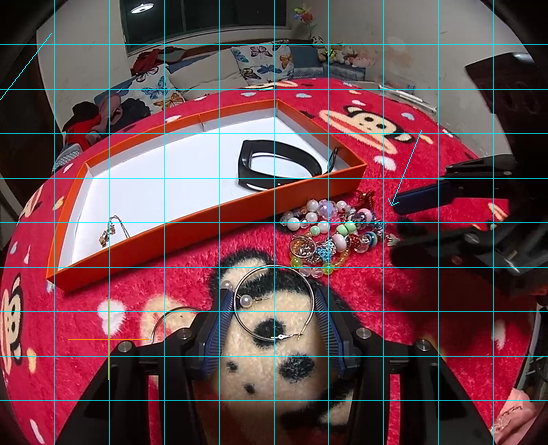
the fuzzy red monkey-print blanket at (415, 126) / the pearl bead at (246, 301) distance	43 cm.
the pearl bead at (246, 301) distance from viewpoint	12 cm.
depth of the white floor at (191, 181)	19 cm.
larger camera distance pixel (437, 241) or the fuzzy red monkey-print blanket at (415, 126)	The fuzzy red monkey-print blanket at (415, 126).
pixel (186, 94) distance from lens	124 cm.
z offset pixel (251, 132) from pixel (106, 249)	14 cm.
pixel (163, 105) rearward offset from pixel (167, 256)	98 cm.
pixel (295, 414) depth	9 cm.
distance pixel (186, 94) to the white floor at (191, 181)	160 cm.
